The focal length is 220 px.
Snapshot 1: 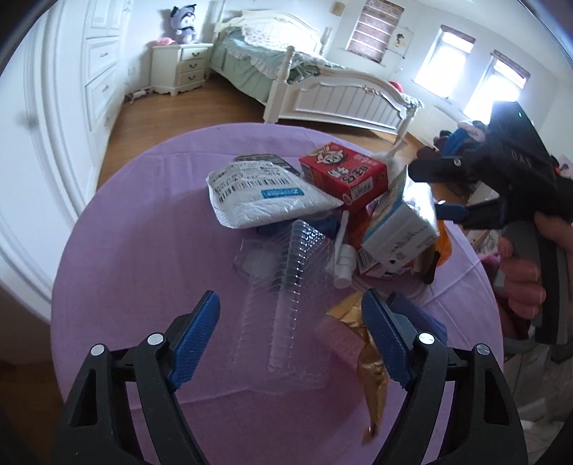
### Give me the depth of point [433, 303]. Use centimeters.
Estimated at 21.9cm.

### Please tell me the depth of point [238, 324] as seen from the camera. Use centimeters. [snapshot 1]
Maybe 15.6cm.

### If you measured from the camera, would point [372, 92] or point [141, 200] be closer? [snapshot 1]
Point [141, 200] is closer.

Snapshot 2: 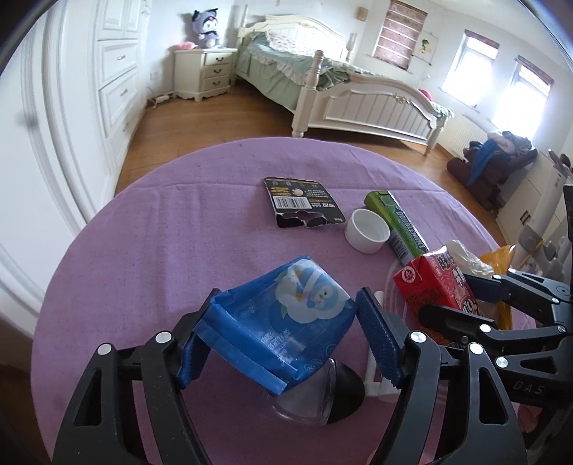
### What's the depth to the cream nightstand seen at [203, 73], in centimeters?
Looks like 171.0cm.

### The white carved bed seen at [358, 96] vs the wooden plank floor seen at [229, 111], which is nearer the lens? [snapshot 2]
I'd say the white carved bed.

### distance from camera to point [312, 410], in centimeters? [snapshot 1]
That's 12.5cm.

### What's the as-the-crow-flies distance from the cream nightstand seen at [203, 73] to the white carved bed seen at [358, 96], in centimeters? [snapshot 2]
My estimate is 160.2cm.

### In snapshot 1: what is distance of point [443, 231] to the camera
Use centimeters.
22.6cm or so.

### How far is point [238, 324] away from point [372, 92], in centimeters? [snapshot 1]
roughly 219.9cm

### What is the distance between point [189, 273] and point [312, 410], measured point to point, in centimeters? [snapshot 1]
It's about 14.4cm.

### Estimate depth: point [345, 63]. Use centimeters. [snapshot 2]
Maybe 117.2cm.

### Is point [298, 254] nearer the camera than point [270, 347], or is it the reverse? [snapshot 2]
It's point [270, 347].

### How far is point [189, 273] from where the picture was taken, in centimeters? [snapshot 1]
I'd estimate 16.7cm.

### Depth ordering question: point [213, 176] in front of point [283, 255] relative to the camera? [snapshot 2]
Nope

